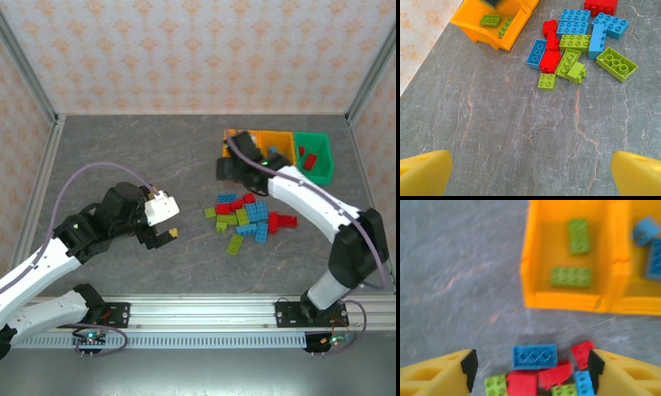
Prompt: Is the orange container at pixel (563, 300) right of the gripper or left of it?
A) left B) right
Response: B)

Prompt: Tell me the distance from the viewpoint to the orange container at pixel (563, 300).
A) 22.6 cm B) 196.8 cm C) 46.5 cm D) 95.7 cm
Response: A)

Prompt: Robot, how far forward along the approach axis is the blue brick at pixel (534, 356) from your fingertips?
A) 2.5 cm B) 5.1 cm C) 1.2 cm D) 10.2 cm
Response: D)

